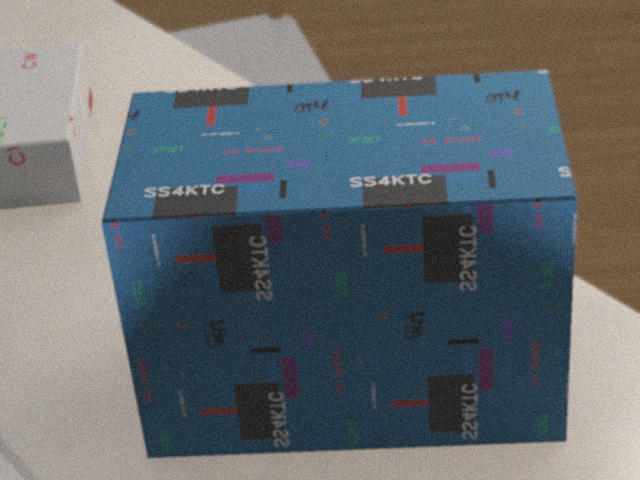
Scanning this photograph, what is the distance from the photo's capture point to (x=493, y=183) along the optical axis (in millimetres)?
360

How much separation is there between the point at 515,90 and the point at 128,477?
0.504 feet

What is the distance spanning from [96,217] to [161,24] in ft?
10.76

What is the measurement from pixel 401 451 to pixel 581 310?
83mm

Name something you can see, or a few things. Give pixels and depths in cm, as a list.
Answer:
- box (345, 264): 36.6 cm

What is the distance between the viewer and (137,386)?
39.2 centimetres

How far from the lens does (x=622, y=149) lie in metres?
3.10

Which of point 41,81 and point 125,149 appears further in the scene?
point 41,81

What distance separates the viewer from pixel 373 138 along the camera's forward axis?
1.251 feet

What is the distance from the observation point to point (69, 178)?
20.14 inches

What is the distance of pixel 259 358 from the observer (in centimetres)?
38.5

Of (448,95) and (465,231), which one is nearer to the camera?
(465,231)

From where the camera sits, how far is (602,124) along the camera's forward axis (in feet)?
10.44

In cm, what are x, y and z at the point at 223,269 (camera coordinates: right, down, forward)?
(-2.5, 0.8, 36.8)

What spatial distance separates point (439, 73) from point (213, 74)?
2867mm

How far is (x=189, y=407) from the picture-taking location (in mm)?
396

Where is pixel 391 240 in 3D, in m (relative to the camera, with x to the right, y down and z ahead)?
(0.018, 0.000, 0.361)

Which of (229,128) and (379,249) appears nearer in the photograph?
(379,249)
